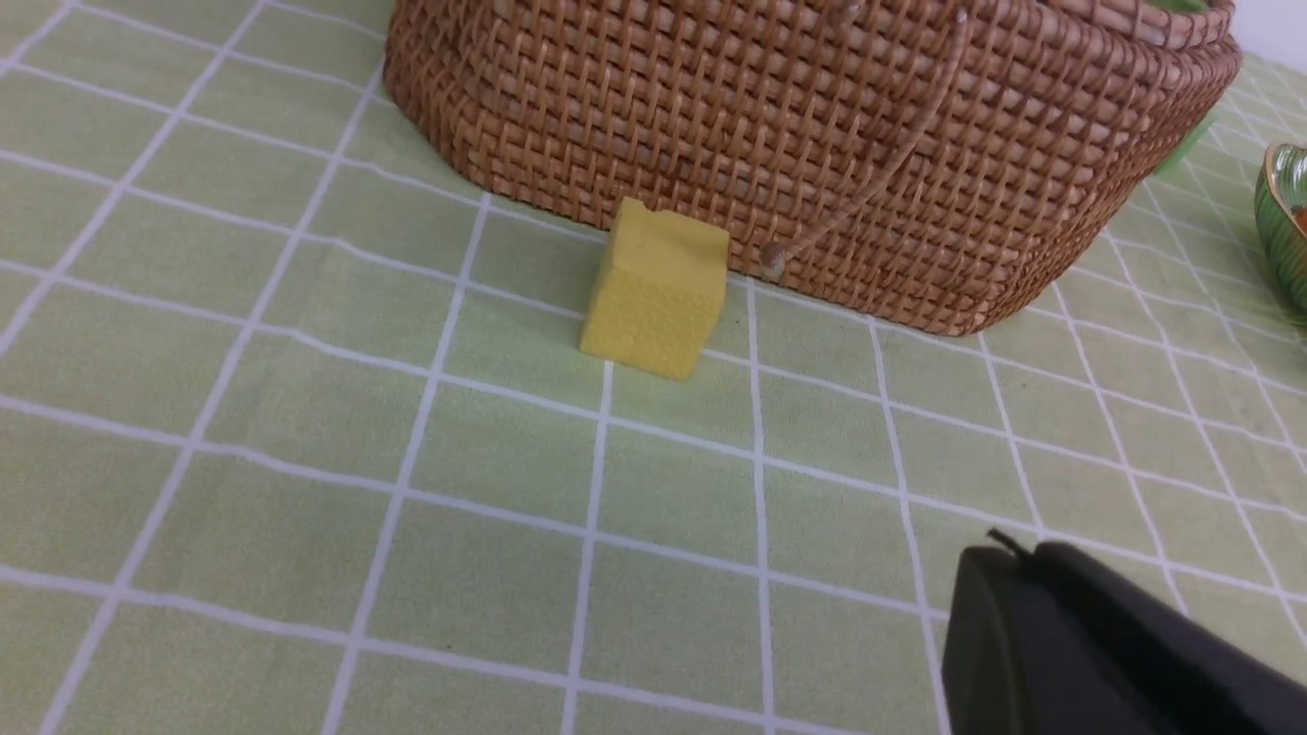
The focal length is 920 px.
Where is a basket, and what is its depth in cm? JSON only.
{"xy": [914, 141], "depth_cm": 27.1}
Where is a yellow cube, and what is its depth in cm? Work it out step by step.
Pixel: (660, 287)
Opposite edges: (637, 367), (682, 216)
Apparent size = √((682 - 637)² + (367 - 216)²) = 158 px
Actual size ≈ 4.6 cm
Distance = focal length · actual size / apparent size = 920 · 4.6 / 158 = 26.8 cm
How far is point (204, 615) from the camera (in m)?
0.182
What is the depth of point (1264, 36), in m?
0.764
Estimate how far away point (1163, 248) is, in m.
0.492
